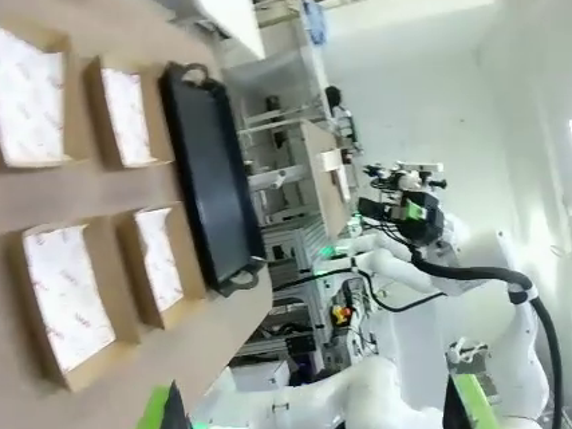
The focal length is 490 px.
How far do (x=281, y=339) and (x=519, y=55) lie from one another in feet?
9.926

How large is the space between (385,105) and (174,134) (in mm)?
4218

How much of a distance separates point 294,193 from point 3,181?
3.061m

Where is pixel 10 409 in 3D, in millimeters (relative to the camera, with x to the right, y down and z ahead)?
(-223, 152, 322)

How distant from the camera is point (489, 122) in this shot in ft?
15.010

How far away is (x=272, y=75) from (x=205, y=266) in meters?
3.819

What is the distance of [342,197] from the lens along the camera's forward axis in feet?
8.822

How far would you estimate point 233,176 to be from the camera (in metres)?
0.969

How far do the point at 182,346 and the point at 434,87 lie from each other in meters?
4.483

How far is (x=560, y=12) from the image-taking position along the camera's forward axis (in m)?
2.750

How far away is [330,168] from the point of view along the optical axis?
8.273 ft

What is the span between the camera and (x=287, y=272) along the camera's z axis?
2.418 meters

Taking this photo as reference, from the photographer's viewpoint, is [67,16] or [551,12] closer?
[67,16]

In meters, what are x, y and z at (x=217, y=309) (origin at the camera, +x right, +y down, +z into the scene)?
(-0.112, 0.152, 0.771)

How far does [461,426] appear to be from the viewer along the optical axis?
0.109m

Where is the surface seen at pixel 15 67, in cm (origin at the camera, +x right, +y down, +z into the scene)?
(-26.4, -14.3, 40.8)

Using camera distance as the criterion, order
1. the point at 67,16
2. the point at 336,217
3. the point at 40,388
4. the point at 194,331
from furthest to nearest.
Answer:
the point at 336,217, the point at 194,331, the point at 67,16, the point at 40,388

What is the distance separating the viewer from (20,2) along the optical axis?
1.405 ft

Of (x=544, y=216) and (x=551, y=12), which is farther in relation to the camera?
(x=544, y=216)

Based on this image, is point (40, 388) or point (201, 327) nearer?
point (40, 388)

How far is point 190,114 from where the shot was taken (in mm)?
825

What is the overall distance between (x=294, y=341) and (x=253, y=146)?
7.847 feet

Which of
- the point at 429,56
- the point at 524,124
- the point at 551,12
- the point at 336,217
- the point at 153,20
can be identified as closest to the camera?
the point at 153,20
